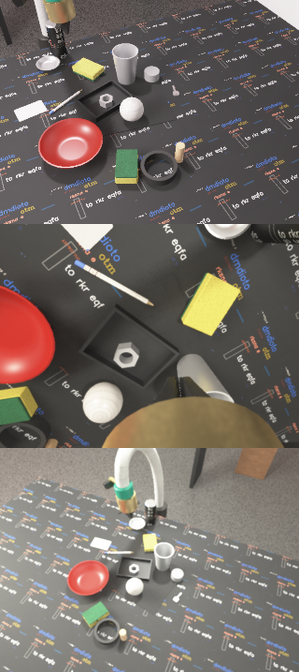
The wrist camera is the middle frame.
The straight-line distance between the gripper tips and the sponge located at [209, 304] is 0.201 m.
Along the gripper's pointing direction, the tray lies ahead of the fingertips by 0.204 m.
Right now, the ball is 0.243 m from the gripper tips.
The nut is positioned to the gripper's left.
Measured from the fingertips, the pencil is 0.215 m away.
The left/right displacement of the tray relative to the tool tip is 0.077 m to the left.
